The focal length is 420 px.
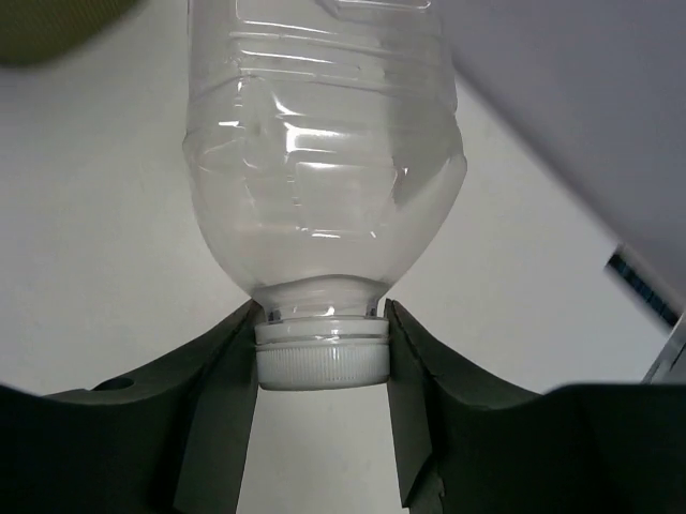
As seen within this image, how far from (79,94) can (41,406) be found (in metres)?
0.479

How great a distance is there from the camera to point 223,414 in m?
0.096

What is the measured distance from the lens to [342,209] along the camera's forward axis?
124 millimetres

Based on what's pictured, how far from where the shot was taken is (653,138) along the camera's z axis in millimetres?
393

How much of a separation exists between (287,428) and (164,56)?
40.5cm

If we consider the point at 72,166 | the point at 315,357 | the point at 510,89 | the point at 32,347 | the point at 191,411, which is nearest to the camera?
the point at 191,411

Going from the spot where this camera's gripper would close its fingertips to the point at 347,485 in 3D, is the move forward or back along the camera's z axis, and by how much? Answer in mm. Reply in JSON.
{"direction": "forward", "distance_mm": 239}

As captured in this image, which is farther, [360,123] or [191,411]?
[360,123]

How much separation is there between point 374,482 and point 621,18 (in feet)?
1.509

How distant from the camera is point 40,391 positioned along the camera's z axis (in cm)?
35.6

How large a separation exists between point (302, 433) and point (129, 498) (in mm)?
354

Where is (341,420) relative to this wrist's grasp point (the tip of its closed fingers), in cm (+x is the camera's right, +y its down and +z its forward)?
(0.4, 13.4, 25.2)

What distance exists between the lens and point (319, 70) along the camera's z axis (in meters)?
0.133

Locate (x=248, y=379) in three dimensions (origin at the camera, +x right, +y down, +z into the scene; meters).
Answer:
(-0.027, 0.033, 0.120)

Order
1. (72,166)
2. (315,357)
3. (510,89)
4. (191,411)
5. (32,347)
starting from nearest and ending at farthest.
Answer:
1. (191,411)
2. (315,357)
3. (32,347)
4. (72,166)
5. (510,89)

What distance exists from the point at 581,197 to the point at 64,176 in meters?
0.563

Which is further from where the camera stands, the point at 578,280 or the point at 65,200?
the point at 578,280

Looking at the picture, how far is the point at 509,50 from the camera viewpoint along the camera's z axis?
17.12 inches

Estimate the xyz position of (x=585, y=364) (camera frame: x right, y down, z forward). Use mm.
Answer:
(272, 114, 467)

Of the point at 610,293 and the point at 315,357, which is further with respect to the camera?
the point at 610,293

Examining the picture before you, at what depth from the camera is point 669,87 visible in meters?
0.355

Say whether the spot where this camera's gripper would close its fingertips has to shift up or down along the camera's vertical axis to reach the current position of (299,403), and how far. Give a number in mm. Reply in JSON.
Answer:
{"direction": "down", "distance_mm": 116}

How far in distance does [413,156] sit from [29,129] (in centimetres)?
43.2

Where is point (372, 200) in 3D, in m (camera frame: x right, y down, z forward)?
(0.009, -0.019, 0.127)

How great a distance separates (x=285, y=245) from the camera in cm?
12.1

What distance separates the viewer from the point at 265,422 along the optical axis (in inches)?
15.24

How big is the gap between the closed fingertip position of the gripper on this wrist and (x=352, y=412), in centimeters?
28.6
